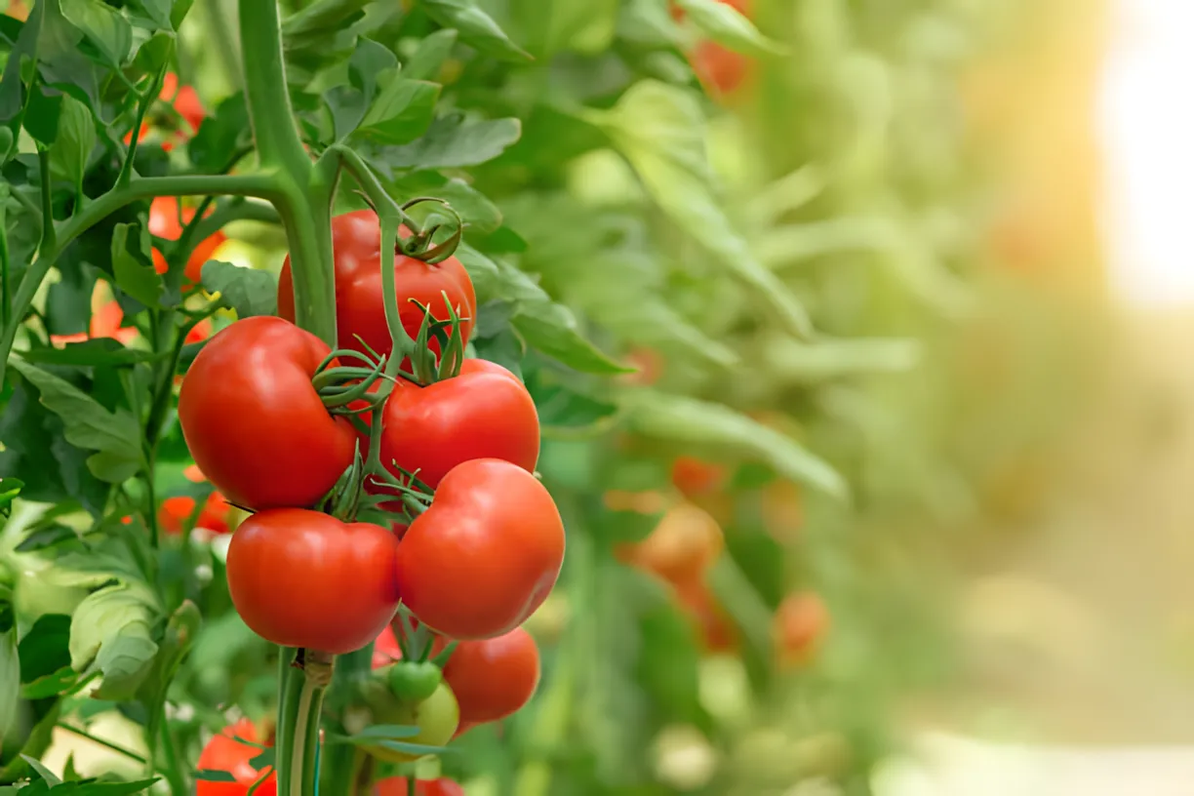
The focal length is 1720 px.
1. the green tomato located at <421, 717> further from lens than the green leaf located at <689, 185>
nope
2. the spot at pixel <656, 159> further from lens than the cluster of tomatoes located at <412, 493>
yep
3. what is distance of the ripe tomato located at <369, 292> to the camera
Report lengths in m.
0.648 m
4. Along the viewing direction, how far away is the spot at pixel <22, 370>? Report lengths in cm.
66.2 cm
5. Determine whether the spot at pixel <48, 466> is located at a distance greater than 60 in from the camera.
nope
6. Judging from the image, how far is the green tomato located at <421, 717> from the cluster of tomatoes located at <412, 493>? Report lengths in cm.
12.0 cm
